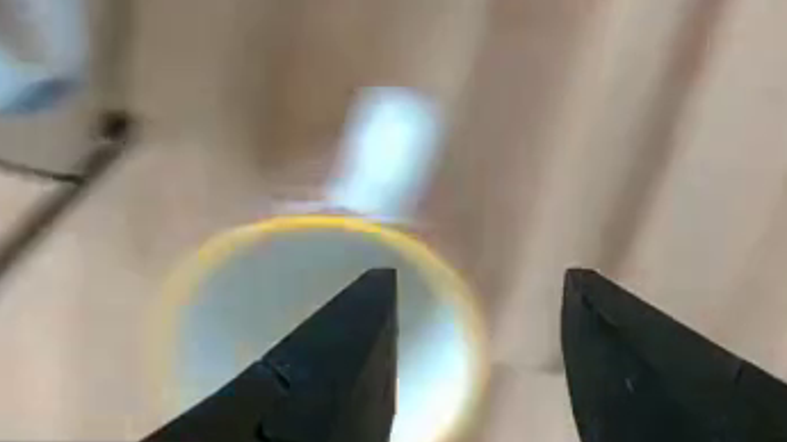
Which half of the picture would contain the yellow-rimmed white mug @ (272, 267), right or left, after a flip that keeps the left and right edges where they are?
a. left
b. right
a.
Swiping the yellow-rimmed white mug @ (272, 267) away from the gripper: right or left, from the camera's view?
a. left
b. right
a.
